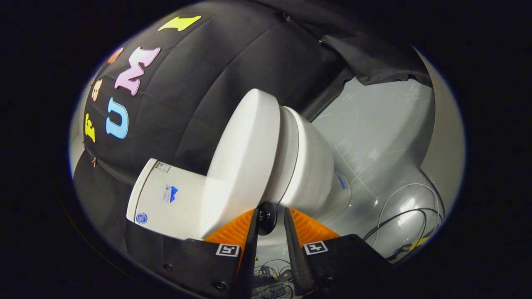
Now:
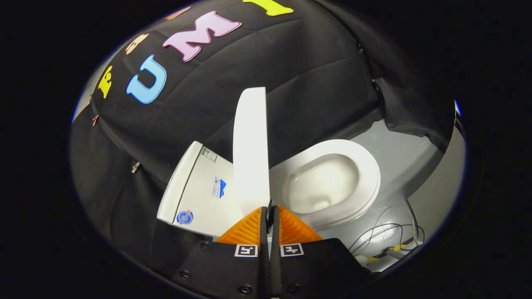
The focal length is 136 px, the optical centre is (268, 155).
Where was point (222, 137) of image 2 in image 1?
[185, 149]
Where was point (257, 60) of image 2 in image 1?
[182, 71]
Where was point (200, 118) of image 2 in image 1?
[163, 137]
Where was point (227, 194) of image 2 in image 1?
[177, 198]
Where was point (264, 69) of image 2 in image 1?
[191, 75]
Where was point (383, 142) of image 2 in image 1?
[364, 100]
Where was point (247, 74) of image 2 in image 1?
[180, 86]
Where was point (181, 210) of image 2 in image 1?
[138, 213]
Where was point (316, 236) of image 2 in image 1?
on the gripper
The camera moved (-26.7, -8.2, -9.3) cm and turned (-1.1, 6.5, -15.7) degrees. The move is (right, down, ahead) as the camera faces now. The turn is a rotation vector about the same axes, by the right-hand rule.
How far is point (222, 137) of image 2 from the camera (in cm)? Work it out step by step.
Same point in image 1: (185, 149)
Lens distortion: too large to triangulate
Estimated depth ≈ 73.6 cm
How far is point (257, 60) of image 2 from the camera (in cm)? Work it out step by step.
Same point in image 1: (182, 71)
Lens distortion: too large to triangulate
Estimated depth ≈ 47.3 cm
